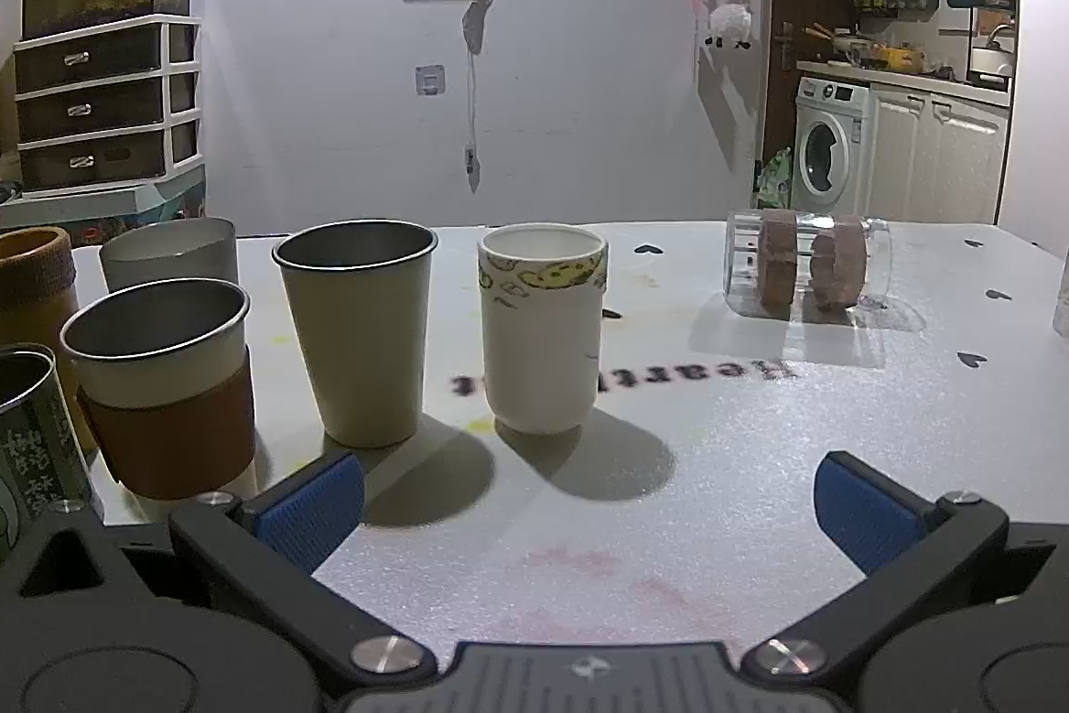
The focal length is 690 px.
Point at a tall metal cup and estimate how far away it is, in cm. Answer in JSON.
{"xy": [358, 330], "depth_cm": 29.6}
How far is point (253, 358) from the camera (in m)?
0.413
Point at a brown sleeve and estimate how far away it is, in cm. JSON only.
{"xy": [176, 443], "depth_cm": 21.3}
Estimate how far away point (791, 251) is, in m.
0.497
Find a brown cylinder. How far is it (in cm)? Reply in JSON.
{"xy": [16, 289], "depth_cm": 24.2}
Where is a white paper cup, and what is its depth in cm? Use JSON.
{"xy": [543, 330], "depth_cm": 31.5}
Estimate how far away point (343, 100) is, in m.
1.168
